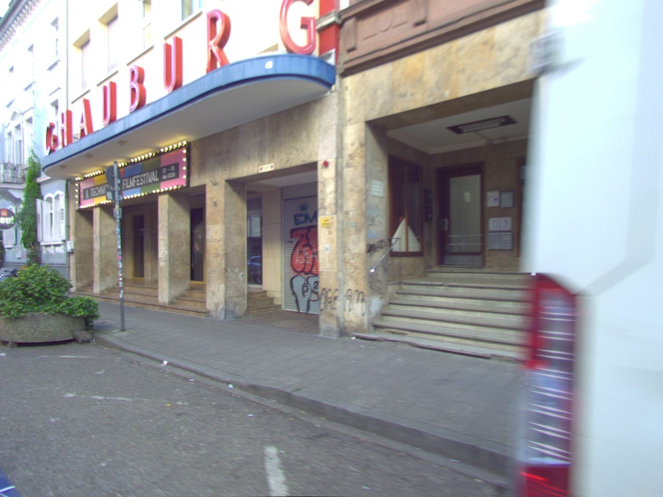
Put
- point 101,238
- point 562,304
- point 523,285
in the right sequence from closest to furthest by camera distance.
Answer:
1. point 562,304
2. point 523,285
3. point 101,238

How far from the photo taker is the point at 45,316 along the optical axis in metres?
6.90

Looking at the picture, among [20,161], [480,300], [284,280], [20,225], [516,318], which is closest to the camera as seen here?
[516,318]

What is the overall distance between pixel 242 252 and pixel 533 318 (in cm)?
575

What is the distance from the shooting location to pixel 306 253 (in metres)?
9.55

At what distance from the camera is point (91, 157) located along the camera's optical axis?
35.5 feet

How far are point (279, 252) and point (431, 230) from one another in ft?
11.7

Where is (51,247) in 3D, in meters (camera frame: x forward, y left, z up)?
(15.43, 10.96, 0.03)

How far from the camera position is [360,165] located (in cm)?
673

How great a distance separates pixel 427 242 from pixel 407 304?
241cm

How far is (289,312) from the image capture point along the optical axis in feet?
32.1

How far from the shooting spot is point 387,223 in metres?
7.15

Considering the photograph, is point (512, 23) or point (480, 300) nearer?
point (512, 23)

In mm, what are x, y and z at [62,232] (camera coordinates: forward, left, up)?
(14489, 9859, 555)

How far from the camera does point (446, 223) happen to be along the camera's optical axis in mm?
9244

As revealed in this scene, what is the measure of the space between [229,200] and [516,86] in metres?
8.07

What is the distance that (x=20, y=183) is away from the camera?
17678mm

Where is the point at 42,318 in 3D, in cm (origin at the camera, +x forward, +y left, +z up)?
(689, 506, -119)

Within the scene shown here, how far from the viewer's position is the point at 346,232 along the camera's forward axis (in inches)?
271

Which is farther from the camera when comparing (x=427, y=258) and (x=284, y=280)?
(x=284, y=280)

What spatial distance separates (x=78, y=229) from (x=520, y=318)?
46.6 feet

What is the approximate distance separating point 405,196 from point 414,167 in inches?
24.4

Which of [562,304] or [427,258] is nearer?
[562,304]
